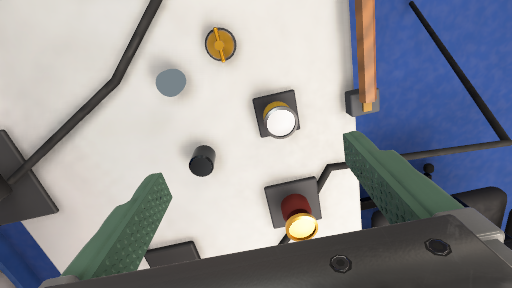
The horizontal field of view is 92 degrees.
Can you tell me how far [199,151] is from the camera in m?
0.527

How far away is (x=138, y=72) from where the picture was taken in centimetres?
48.8

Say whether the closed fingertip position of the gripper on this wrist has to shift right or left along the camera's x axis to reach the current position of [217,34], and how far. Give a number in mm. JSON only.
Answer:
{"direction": "left", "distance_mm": 65}

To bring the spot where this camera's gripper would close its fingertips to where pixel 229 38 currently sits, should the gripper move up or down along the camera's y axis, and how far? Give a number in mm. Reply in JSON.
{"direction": "up", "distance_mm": 205}

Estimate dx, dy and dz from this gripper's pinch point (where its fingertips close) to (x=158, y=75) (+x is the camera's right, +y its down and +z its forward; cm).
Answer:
(-17.4, -13.8, 29.3)

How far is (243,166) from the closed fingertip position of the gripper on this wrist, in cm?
43.5

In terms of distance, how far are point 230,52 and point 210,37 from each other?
0.141 feet

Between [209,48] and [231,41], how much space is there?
1.65 inches

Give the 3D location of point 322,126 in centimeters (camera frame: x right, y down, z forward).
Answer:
(15.0, -3.9, 55.6)

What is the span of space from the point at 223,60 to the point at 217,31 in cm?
4.8

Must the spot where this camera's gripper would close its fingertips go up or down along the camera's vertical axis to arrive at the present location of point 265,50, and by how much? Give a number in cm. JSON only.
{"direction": "up", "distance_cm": 19.8}

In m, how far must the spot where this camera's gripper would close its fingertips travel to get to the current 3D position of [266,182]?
0.462

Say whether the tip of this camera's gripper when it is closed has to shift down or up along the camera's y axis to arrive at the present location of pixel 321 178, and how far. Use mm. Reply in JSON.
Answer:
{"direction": "down", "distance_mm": 69}

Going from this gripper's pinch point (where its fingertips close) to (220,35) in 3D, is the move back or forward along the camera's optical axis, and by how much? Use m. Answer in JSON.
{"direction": "forward", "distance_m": 0.287}

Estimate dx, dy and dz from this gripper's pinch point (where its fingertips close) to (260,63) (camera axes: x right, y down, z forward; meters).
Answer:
(0.011, -0.176, 0.343)

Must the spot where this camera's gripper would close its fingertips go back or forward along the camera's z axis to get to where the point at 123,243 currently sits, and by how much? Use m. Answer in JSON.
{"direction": "back", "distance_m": 0.047}

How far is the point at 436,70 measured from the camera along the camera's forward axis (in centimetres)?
126.7

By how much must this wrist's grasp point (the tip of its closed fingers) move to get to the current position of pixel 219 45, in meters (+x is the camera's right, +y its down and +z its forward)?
(-0.062, -0.187, 0.281)

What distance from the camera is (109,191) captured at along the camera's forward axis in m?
0.590

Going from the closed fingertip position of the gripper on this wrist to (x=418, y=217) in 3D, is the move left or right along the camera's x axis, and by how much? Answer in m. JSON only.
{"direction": "right", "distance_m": 0.053}
